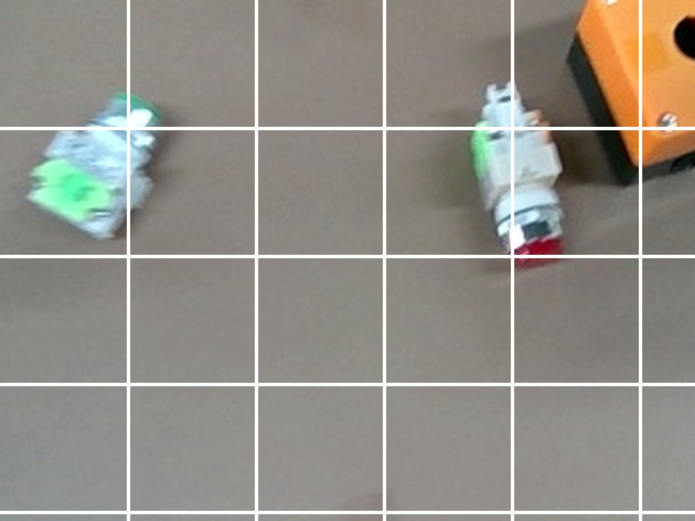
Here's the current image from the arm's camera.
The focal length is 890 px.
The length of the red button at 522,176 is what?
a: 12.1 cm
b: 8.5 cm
b: 8.5 cm
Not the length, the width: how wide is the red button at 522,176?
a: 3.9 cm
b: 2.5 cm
a: 3.9 cm
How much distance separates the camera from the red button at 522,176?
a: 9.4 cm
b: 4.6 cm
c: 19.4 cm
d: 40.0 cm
d: 40.0 cm
